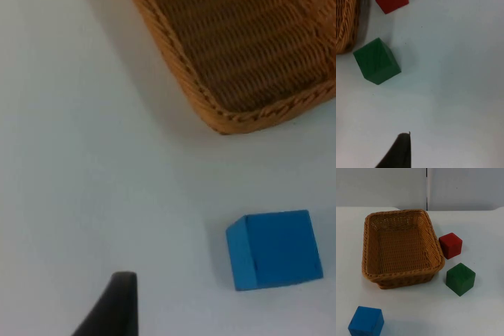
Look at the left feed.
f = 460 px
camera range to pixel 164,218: 36.8 centimeters
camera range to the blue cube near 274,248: 32.3 centimeters
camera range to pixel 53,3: 42.7 centimeters
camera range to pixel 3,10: 41.6 centimeters
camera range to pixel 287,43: 43.5 centimeters
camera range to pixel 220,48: 42.1 centimeters
